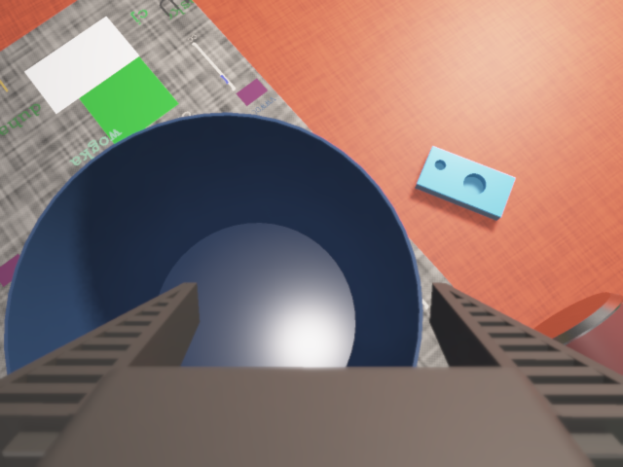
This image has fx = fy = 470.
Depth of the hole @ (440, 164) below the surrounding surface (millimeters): 6 mm
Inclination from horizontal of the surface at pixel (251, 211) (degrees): 65°
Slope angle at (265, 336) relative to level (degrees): 0°
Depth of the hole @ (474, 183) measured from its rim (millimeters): 7 mm
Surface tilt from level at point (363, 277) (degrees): 71°
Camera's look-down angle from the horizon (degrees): 75°
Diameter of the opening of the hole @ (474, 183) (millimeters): 16 mm
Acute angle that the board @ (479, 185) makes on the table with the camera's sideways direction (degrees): 24°
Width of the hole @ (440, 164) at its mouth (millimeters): 8 mm
